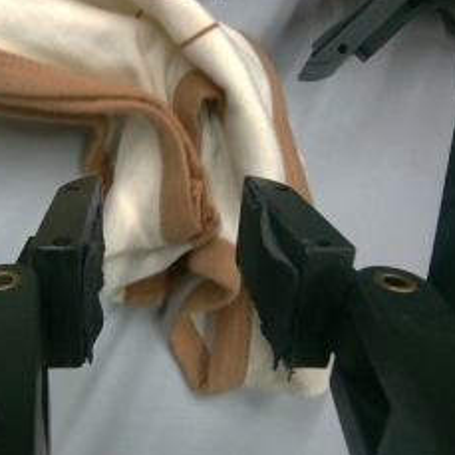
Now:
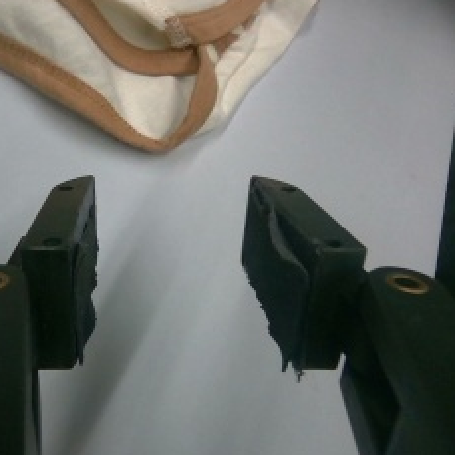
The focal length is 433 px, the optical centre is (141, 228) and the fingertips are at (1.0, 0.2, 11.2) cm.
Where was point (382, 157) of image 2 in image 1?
[383, 149]
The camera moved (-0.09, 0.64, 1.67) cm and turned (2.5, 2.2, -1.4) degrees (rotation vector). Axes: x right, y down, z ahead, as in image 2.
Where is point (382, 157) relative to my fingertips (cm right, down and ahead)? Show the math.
Same point in image 1: (383, 149)
Lens distortion: small
Corrected for the turn = (383, 149) rotated by (-2.5, -2.2, 1.4) degrees = (362, 175)
Parallax in x = 362 - 382 = -20 px
Pixels from centre = 362 - 141 = 221 px
Depth = (focal length * move right - pixels from centre * move ahead) / parallax = (433 * (-0.09) - 221 * 1.67) / (-20) = (-38.97 - 369.07) / (-20) = -408.04 / (-20) = 20.4 cm
Right of the camera ~ 11.5 cm
Down from the camera ~ -3.4 cm
Offset = (right, down, depth) - fingertips = (11.5, -3.4, 20.4) - (1.0, 0.2, 11.2) = (10.5, -3.6, 9.2) cm
Would closing now pinch that exact spot? no
